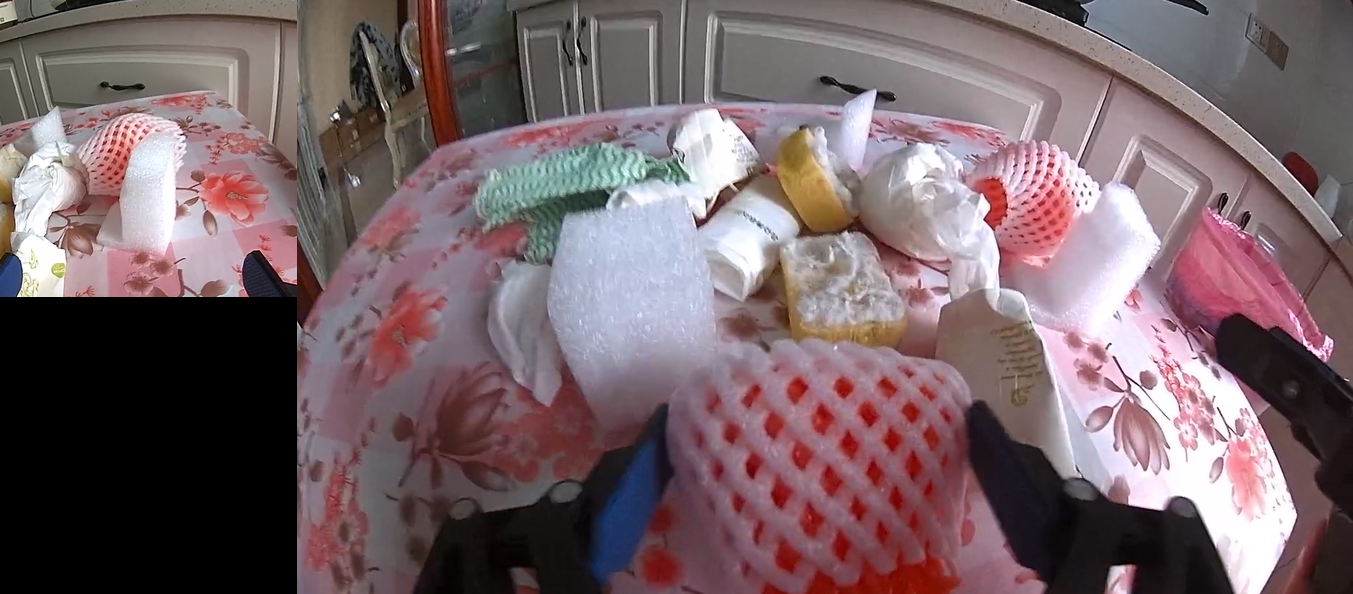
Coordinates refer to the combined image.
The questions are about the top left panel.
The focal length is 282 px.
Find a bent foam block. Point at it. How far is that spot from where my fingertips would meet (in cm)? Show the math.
Where the fingertips would meet: pixel (135, 257), depth ≈ 12.9 cm
Bent foam block: pixel (143, 197), depth ≈ 19.8 cm
Forward = object depth − fingertip depth = 19.8 − 12.9 = 6.9 cm
Right of the fingertips ≈ 0.7 cm
Down from the fingertips ≈ -2.4 cm
Straight-line distance = √(forward² + right² + down²) = √(6.9² + 0.7² + (-2.4)²) = 7.3 cm
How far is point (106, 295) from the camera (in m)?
0.205
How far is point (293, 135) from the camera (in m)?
0.501
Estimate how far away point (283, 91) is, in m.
0.463
